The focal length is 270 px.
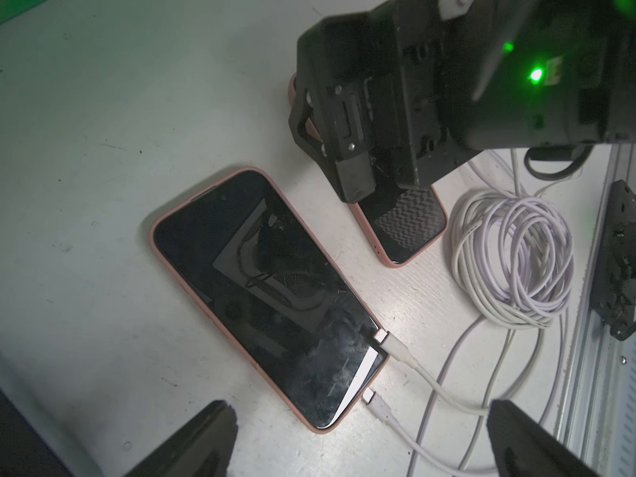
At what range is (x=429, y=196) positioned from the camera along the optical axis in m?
0.217

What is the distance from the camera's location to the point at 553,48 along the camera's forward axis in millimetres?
80

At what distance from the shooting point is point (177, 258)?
0.151 metres

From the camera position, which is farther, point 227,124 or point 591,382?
point 591,382

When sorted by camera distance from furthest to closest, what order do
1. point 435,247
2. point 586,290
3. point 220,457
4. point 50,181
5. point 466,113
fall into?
point 586,290
point 435,247
point 50,181
point 466,113
point 220,457

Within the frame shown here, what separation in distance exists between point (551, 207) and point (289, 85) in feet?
0.848

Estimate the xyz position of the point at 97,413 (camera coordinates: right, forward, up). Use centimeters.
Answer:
(-10.5, 13.3, -7.9)

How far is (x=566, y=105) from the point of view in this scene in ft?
0.270

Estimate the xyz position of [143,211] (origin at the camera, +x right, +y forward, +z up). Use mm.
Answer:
(-97, 157, 14)

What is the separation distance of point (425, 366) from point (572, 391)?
0.186 m

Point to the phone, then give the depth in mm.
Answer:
(264,289), 161 mm

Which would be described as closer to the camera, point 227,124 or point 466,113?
point 466,113

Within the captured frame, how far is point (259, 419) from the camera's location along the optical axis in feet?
0.508

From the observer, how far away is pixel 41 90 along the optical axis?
0.503 feet

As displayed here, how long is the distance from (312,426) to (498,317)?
0.564ft

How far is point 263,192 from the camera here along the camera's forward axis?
0.569ft

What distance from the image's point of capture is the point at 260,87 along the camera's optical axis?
0.195m

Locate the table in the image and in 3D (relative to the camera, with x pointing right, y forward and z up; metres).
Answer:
(65, 165), at (-0.130, 0.150, 0.035)

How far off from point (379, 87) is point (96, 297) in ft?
0.542
